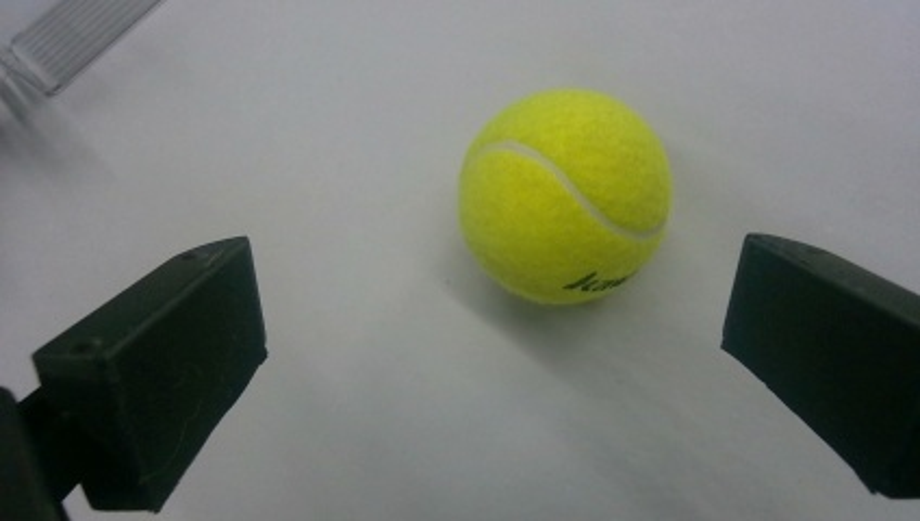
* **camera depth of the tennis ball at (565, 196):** 121 mm.
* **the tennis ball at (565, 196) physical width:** 60 mm.
